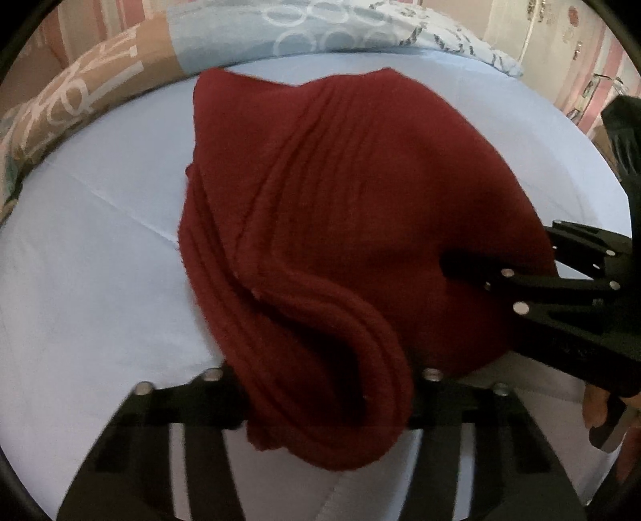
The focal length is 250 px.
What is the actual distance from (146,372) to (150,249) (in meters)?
0.087

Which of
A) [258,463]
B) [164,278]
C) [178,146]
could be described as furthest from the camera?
[178,146]

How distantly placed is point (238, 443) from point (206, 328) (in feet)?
0.213

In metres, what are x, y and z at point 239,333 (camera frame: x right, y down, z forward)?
(-0.031, 0.026, 0.087)

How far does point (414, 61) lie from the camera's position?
15.58 inches

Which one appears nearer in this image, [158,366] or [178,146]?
[158,366]

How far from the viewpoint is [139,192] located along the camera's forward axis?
6.98 inches

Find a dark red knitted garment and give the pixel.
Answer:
(361, 209)

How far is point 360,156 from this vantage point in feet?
0.354

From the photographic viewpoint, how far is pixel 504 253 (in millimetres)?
99

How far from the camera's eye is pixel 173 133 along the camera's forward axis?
224 millimetres

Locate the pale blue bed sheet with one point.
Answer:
(88, 249)

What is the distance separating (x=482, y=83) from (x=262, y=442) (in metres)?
0.737

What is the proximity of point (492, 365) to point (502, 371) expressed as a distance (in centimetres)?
1.1

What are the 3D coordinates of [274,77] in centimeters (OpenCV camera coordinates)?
(-7.2, -29.1, 30.1)

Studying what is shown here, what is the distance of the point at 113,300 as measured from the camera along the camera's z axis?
12.7 centimetres

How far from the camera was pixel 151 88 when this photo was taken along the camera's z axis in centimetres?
32.8

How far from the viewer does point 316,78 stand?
0.968 feet

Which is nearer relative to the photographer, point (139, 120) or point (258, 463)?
point (258, 463)
